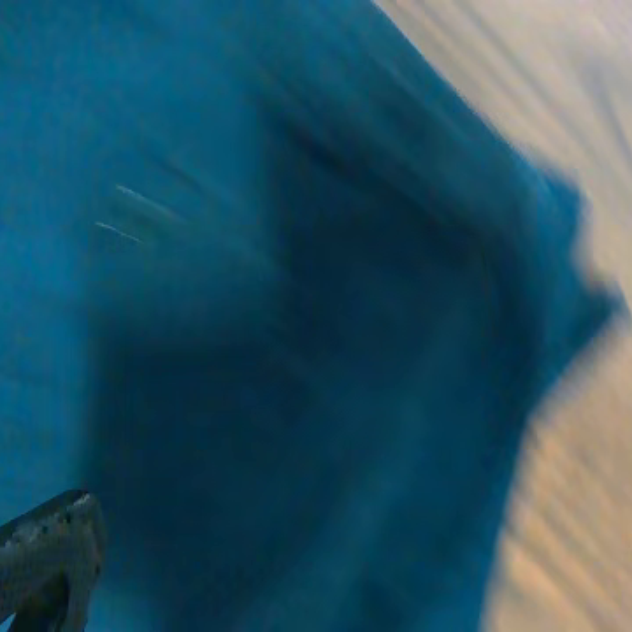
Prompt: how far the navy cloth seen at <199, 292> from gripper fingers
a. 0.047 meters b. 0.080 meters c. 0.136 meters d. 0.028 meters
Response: c

